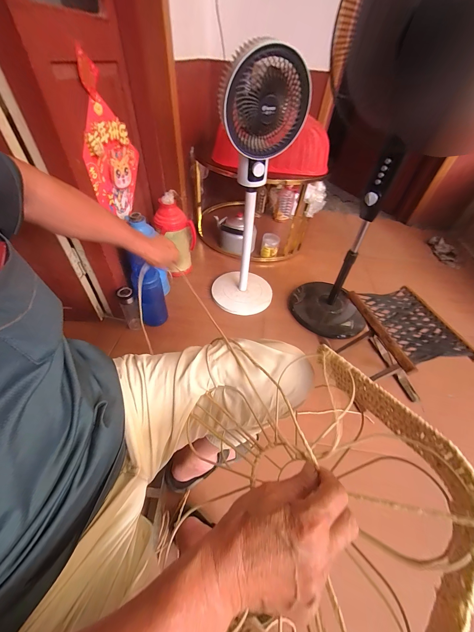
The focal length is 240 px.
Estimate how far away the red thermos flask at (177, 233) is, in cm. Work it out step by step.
Endpoints: (163, 195), (190, 271)
Actual size ≈ 38.8 cm
Size in the image = √((190 − 163)² + (271 − 195)²) = 81 px
Depth = focal length × actual size ÷ size in the image = 240 × 38.8 ÷ 81 = 115.0 cm
